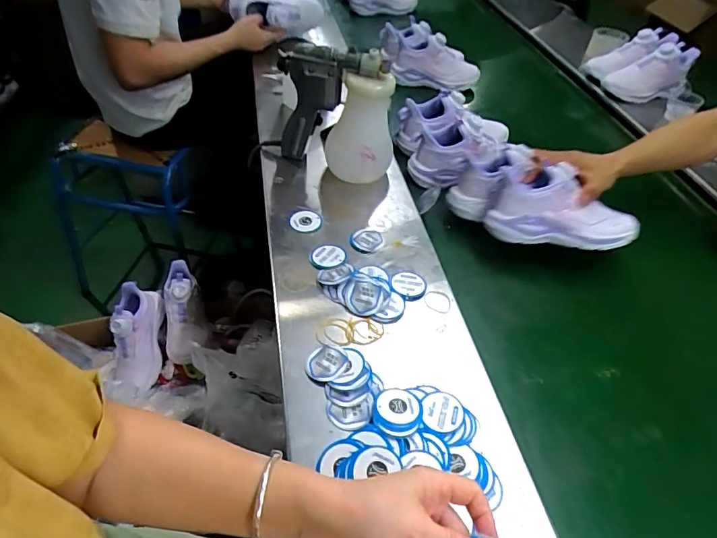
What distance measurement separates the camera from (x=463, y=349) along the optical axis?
0.555 meters

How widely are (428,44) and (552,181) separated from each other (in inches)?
16.47

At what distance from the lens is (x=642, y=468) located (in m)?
0.496

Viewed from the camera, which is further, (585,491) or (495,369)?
(495,369)

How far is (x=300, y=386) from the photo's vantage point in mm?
504

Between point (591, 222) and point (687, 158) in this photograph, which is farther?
point (687, 158)

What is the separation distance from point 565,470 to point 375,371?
0.226 meters

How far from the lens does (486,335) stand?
2.022 ft

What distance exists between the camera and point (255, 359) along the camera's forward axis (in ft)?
2.762

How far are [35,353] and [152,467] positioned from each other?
0.420 feet

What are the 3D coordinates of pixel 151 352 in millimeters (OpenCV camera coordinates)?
(-407, 165, 909)

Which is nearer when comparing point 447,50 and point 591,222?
point 591,222

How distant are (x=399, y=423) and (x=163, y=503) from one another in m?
0.224

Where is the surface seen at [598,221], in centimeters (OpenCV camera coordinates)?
(33.2, -6.6, 63.9)

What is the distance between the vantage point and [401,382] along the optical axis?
0.509 m

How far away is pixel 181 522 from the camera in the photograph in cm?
35.5

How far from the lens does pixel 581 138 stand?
99.9cm

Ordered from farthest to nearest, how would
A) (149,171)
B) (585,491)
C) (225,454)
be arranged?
(149,171)
(585,491)
(225,454)

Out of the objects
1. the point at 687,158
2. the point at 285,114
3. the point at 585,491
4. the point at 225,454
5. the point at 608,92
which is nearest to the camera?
the point at 225,454

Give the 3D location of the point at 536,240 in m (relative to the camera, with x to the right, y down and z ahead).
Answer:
(0.251, -0.040, 0.649)

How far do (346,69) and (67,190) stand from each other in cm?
89.2

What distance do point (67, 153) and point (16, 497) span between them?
3.441 feet

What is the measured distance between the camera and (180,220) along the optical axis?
1430 mm
